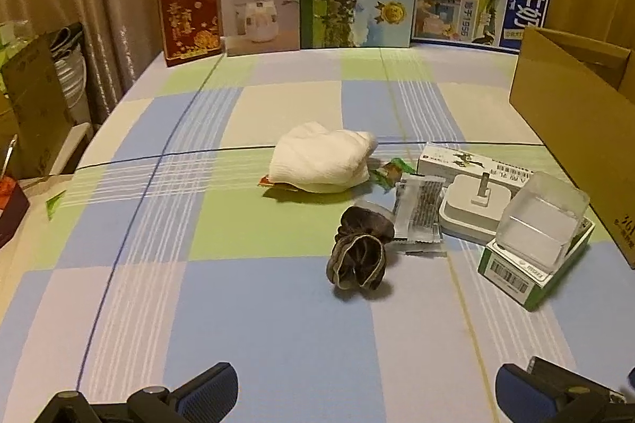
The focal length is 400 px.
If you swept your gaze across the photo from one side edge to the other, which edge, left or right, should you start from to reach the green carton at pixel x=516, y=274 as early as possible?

right

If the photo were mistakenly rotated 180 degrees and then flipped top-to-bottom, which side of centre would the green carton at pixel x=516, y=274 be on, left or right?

left

